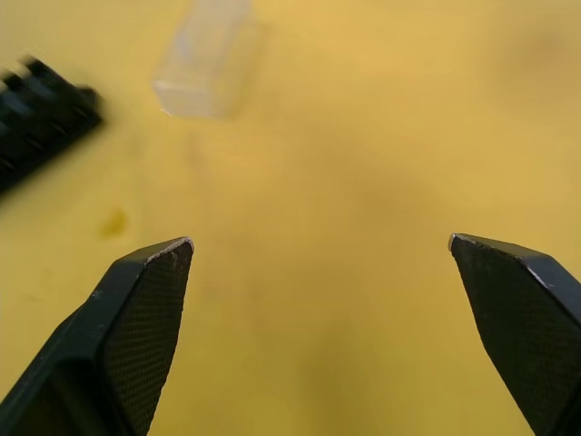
The surface at <201, 141>: more than 80 millimetres from the lens or not?
yes

Check whether the distance from the camera to the surface at <503, 288> is below 200 millimetres.
yes

How far into the scene is the surface at <141, 234>, counting from the camera, in millimeters? No need to be exact.
161 millimetres

How far does the camera sit from the surface at <576, 350>, in millimeters? No need to be exact.
58 millimetres

Check whether the distance from the camera to the surface at <559, 329> exceeds 100 millimetres.
no

Depth estimate for the surface at <561, 367>, please. Give it in millimeters. No need to be exact.
62 millimetres

Say the depth of the surface at <545, 411>. Give it in millimeters. No need to be exact.
66 millimetres

